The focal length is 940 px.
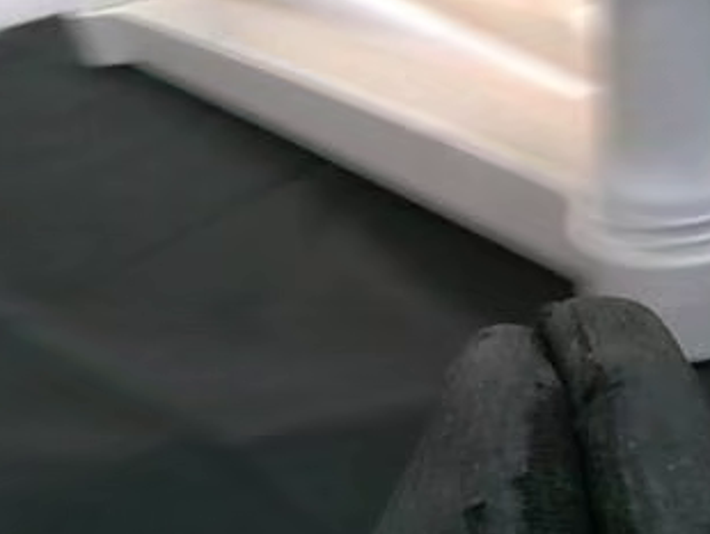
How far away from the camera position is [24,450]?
27.8 cm

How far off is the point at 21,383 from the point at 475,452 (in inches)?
10.45

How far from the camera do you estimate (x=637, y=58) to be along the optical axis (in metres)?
0.223

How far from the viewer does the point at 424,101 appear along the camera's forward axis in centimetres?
36.0

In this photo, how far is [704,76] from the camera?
22.1cm

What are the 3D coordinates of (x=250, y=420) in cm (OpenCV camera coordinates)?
(-2.8, 4.3, 26.7)

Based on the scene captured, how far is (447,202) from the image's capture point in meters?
0.338

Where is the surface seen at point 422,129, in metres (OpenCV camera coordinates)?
(0.025, -0.050, 0.340)

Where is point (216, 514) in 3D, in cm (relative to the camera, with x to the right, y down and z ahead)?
(-3.3, 6.1, 23.7)

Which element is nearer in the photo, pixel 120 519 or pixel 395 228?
pixel 120 519

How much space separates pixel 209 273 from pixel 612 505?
0.293 m

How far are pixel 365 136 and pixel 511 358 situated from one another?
0.299 metres

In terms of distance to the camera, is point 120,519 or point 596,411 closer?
point 596,411

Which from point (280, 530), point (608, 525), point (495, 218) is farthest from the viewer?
point (495, 218)

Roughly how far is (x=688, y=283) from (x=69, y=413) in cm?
18.2

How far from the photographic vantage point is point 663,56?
0.219 m

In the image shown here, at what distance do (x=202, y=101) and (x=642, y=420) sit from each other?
47.4 centimetres

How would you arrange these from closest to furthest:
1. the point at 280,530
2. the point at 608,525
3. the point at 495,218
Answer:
1. the point at 608,525
2. the point at 280,530
3. the point at 495,218

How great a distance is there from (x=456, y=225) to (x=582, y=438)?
0.269 meters

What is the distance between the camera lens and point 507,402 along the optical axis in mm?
74

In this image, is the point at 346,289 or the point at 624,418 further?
the point at 346,289

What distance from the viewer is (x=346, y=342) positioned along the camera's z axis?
0.289 m

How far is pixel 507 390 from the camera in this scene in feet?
0.249
